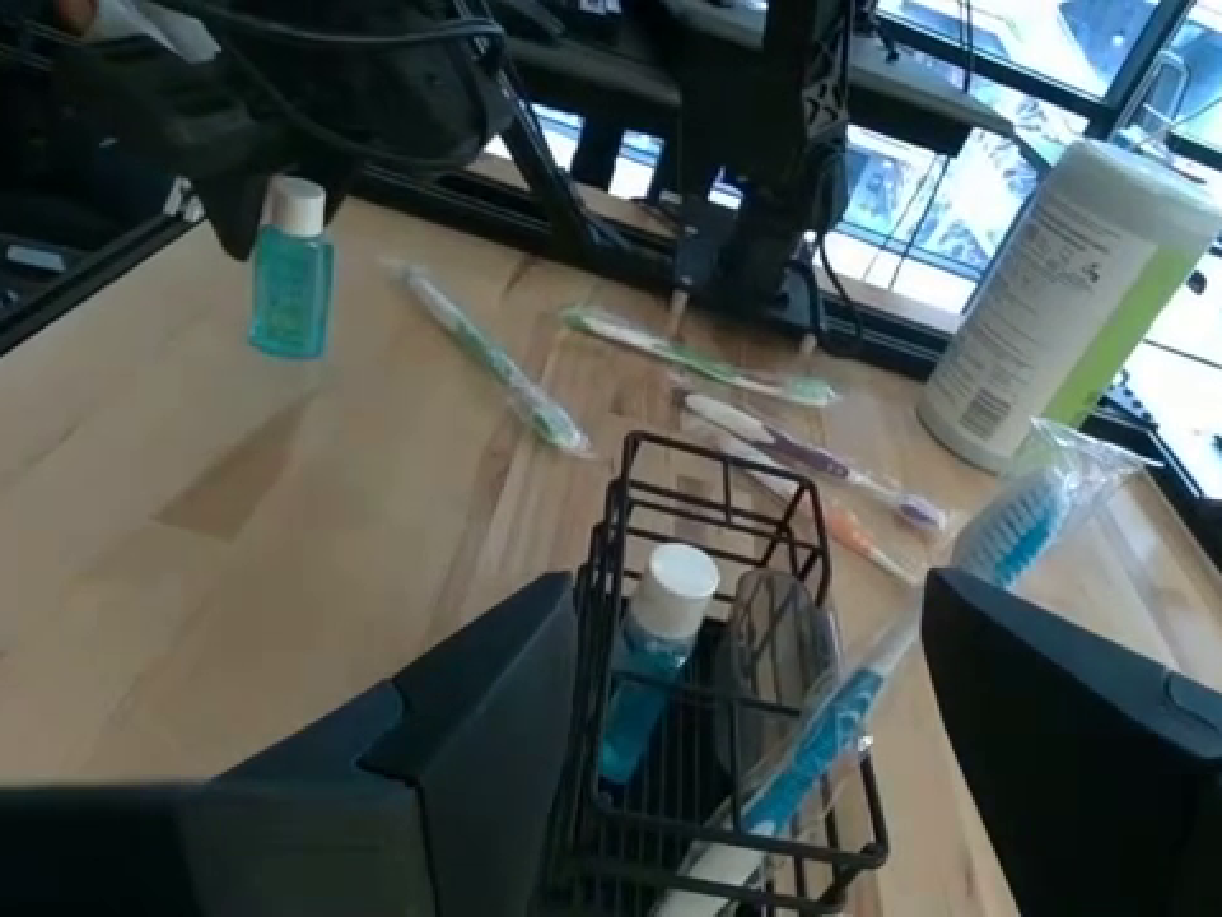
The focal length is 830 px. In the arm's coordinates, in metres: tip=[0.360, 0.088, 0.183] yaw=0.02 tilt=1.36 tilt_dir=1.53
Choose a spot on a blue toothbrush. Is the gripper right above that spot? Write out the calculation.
Blue toothbrush: at (808, 739)
Where the gripper would land: below the picture
Gap right in the picture ≈ 0.049 m
Gap up in the picture ≈ 0.057 m
Picture right, in the arm's axes = (cos(yaw), sin(yaw)) = (cos(0.02), sin(0.02)) = (1.000, 0.020)
Picture up, in the arm's axes = (-sin(yaw), cos(yaw)) = (-0.020, 1.000)
Move = gap right * picture right + gap up * picture up = 0.049 * (1.000, 0.020) + 0.057 * (-0.020, 1.000) = (0.048, 0.058) m
New position = tip + move = (0.360, 0.088) + (0.048, 0.058) = (0.408, 0.146) m
Length of the move = sqrt(0.048^2 + 0.058^2) = 0.075 m
Lined up (within 0.02 m)? 0.075 >= 0.02, so no
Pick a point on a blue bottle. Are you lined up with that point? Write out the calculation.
Blue bottle: at (650, 650)
Where the gripper would land: below the picture
Gap right in the picture ≈ 0.012 m
Gap up in the picture ≈ 0.101 m
Picture right, in the arm's axes = (cos(yaw), sin(yaw)) = (cos(0.02), sin(0.02)) = (1.000, 0.020)
Picture up, in the arm's axes = (-sin(yaw), cos(yaw)) = (-0.020, 1.000)
Move = gap right * picture right + gap up * picture up = 0.012 * (1.000, 0.020) + 0.101 * (-0.020, 1.000) = (0.010, 0.101) m
New position = tip + move = (0.360, 0.088) + (0.010, 0.101) = (0.370, 0.189) m
Length of the move = sqrt(0.010^2 + 0.101^2) = 0.101 m
Lined up (within 0.02 m)? 0.101 >= 0.02, so no
